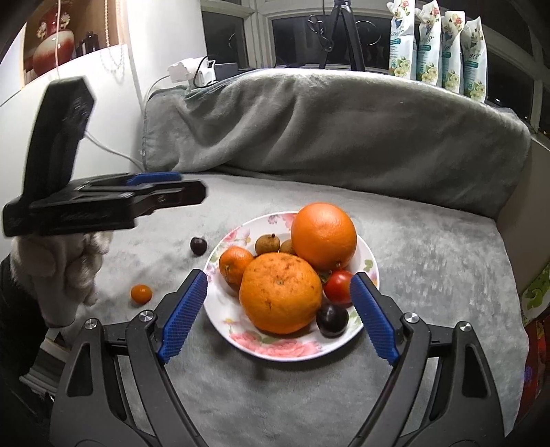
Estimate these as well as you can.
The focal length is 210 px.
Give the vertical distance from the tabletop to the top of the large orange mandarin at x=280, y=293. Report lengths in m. 0.059 m.
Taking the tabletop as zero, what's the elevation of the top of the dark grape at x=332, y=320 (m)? 0.040 m.
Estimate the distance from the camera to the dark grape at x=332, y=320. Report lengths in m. 0.148 m.
